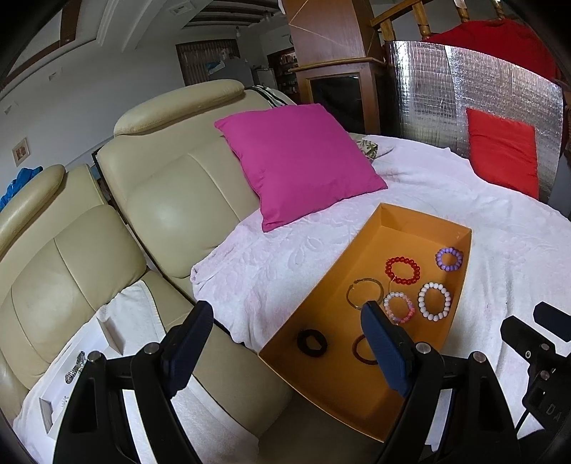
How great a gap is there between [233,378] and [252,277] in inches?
8.16

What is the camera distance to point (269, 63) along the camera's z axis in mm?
4073

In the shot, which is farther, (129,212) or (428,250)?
(129,212)

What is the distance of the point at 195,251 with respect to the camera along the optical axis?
0.524m

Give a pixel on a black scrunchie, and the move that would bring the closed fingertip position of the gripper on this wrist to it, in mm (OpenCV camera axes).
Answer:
[312, 342], offset (41, 110, 170)

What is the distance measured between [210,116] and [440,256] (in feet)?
2.594

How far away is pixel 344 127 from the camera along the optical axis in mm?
983

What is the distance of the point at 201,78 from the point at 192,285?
4.734 meters

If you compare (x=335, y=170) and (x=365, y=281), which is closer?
(x=365, y=281)

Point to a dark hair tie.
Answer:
(360,352)

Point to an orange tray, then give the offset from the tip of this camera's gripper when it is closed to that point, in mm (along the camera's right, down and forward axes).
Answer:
(321, 286), offset (54, 27, 190)

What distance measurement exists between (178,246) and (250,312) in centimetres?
27.2

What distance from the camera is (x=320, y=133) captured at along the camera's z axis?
570mm

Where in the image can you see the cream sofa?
[167, 200]

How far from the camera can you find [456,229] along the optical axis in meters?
0.312

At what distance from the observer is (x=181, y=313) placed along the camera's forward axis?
1.373 ft

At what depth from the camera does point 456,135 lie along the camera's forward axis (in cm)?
75.6

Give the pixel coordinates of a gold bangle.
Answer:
[364, 293]

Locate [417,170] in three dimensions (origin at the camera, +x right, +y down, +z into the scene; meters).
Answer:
(0.448, -0.253, 0.615)

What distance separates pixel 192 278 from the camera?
496mm

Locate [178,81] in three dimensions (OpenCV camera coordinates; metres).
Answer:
(-2.092, -3.190, 3.009)

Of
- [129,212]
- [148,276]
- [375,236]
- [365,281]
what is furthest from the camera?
[148,276]

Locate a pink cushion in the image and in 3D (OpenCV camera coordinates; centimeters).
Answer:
(299, 161), at (3.7, -21.0, 52.4)
